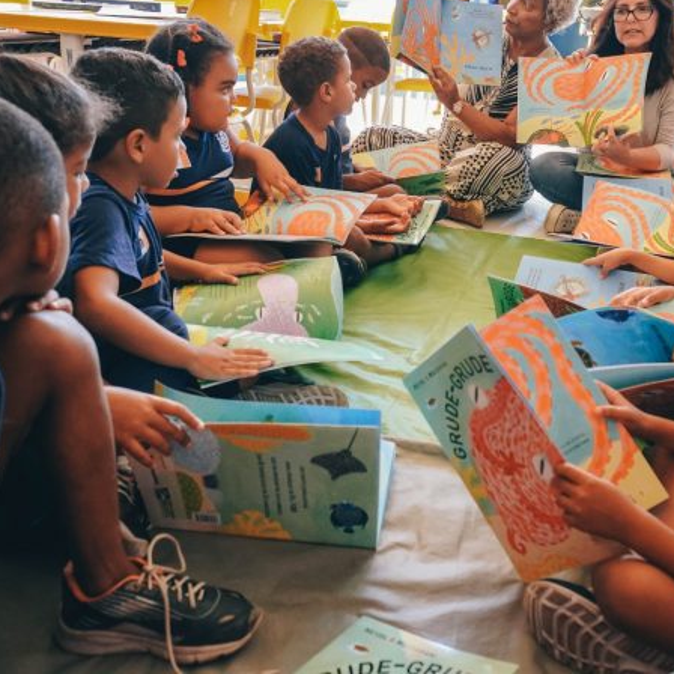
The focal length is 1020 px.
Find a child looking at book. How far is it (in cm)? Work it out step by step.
Position in the image: (133, 238)
Endpoints: (115, 48), (151, 388)
Span in pixels = √((151 - 115)² + (388 - 48)²) = 342 px
Real span ≈ 55.3 cm
Depth = focal length · real span / span in pixels = 1020 · 55.3 / 342 = 164.9 cm
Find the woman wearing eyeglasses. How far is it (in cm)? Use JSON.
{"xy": [664, 92], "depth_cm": 276.9}
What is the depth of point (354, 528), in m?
1.501
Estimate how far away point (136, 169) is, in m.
1.694
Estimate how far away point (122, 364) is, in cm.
161.5
